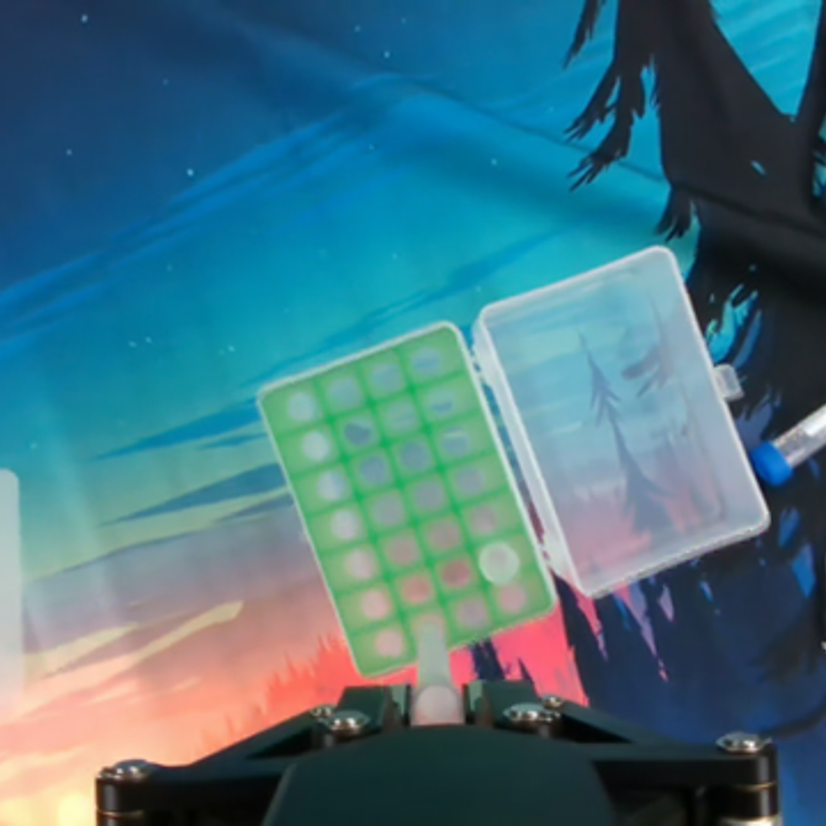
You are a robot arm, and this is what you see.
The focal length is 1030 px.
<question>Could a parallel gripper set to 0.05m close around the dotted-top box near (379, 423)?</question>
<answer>No.</answer>
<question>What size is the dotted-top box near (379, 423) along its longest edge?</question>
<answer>0.122m.</answer>
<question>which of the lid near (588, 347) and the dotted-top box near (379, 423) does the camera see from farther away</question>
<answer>The lid.</answer>
